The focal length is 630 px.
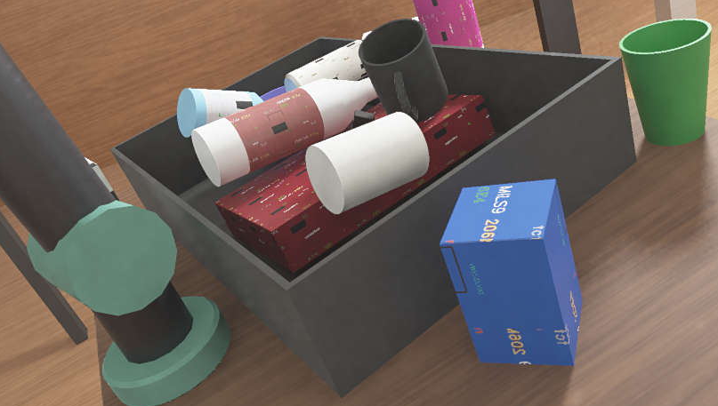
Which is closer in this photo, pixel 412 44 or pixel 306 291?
pixel 306 291

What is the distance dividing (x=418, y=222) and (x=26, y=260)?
1.67 m

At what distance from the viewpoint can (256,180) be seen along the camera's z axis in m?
0.83

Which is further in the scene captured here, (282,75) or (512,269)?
(282,75)

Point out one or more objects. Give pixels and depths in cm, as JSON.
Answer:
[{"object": "box", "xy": [515, 273], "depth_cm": 44.2}, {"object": "cup", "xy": [669, 78], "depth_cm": 62.6}, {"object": "mug", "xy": [404, 71], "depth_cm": 71.0}]

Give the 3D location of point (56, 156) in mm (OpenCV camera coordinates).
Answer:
(-245, -38, 513)

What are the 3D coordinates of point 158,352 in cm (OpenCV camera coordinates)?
(-19.1, 14.2, 60.2)

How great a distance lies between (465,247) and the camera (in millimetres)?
445

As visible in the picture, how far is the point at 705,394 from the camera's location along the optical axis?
1.373 feet

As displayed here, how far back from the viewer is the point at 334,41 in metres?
1.05

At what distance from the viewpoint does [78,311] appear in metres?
2.18

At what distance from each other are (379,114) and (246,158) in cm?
20.3

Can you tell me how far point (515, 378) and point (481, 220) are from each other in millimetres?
129

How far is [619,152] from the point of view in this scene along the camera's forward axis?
2.138 feet

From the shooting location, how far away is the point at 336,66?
909mm

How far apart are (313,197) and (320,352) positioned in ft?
0.73

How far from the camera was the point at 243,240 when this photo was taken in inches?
31.30
